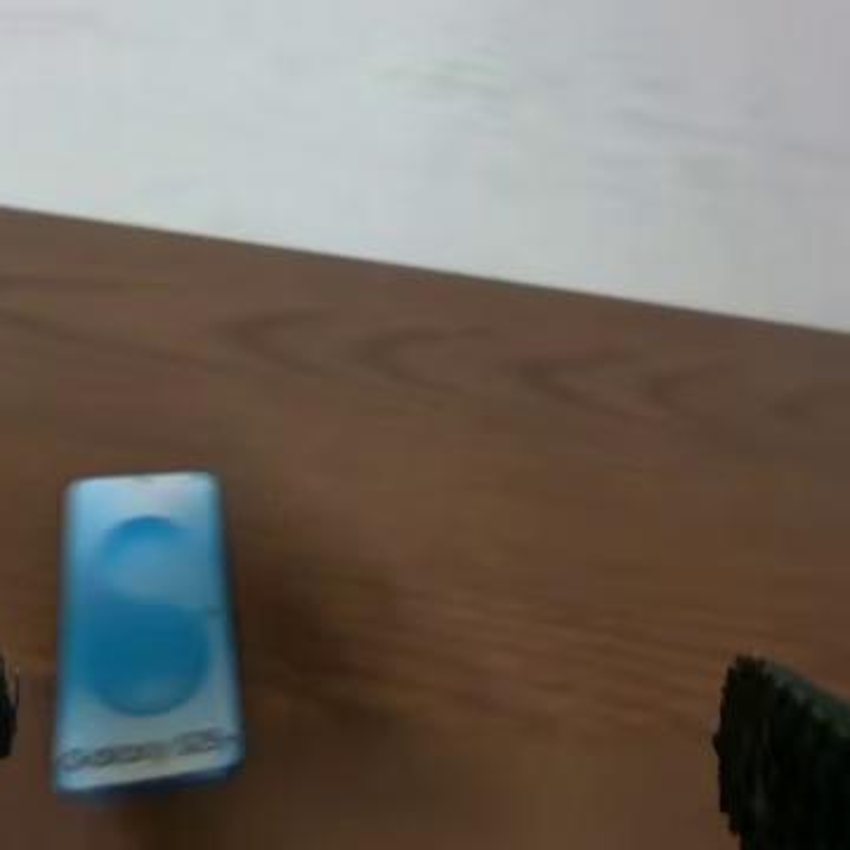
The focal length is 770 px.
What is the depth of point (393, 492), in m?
0.439
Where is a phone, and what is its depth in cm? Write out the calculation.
Location: (152, 695)
Edges: (59, 637), (231, 627)
Apparent size = √((231 - 59)² + (637 - 627)²) = 172 px
Physical size ≈ 7.5 cm
Depth = focal length · physical size / apparent size = 770 · 7.5 / 172 = 33.6 cm
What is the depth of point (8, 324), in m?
0.475
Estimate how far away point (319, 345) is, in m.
0.512
